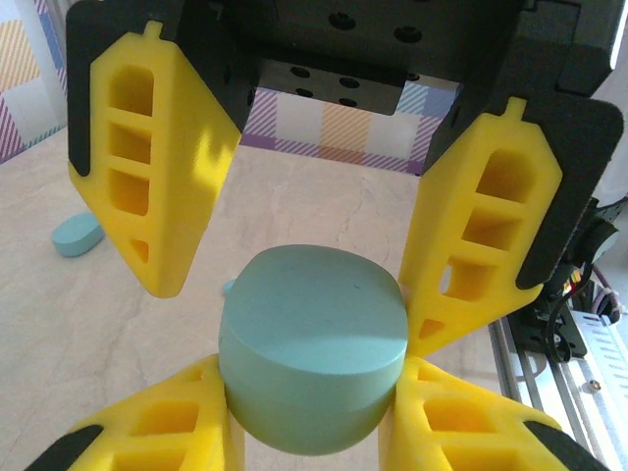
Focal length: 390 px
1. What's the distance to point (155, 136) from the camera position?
86 mm.
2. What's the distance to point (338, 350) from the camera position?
68 mm.
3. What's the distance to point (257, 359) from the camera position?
66 mm.
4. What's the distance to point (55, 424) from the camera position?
302 mm.
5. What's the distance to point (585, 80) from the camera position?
71 mm.
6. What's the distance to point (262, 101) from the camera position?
721 mm.
